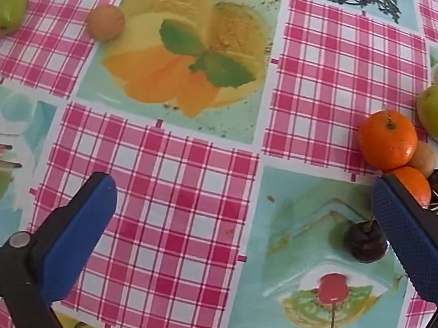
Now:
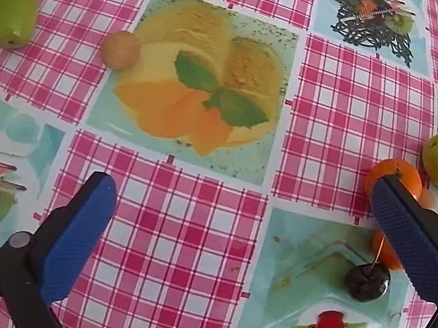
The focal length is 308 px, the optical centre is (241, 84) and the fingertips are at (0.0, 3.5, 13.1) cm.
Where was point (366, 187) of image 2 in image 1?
[361, 142]
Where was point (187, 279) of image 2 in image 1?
[181, 244]
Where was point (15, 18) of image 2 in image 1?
[5, 4]
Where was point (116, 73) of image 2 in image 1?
[104, 45]
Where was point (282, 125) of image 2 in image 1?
[269, 83]
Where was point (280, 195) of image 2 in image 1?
[271, 154]
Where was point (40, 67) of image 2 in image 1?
[32, 49]
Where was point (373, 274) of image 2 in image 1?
[374, 231]
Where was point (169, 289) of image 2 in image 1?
[164, 255]
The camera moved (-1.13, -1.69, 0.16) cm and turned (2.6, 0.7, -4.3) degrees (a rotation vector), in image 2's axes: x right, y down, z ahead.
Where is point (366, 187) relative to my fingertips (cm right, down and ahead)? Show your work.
Same point in image 1: (361, 142)
Lens distortion: too large to triangulate
Depth by eye ≈ 17.8 cm
Right of the camera ≈ 8.0 cm
Down from the camera ≈ 6.6 cm
From the fingertips = (right, down, depth) - fingertips = (8.0, 6.6, 17.8) - (0.0, 3.5, 13.1) = (8.0, 3.1, 4.7) cm
Would closing now pinch that exact spot? no
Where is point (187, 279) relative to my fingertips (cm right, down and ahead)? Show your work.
Same point in image 1: (181, 244)
Lens distortion: large, but it mostly cancels out here
With the camera's turn undone = (181, 244) rotated by (-2.6, -0.7, 4.3) degrees = (163, 257)
Shift in x = 163 - 187 = -24 px
Pixels from centre = 163 - 241 = -78 px
Depth = (focal length × move right - pixels from centre × move ahead) / shift = (308 × (-1.13) - (-78) × 0.16) / (-24) = (-348.04 - (-12.48)) / (-24) = -335.56 / (-24) = 14.0 cm
Right of the camera ≈ -2.9 cm
Down from the camera ≈ 10.5 cm
From the fingertips = (right, down, depth) - fingertips = (-2.9, 10.5, 14.0) - (0.0, 3.5, 13.1) = (-2.9, 7.0, 0.9) cm
Would closing now pinch that exact spot? no
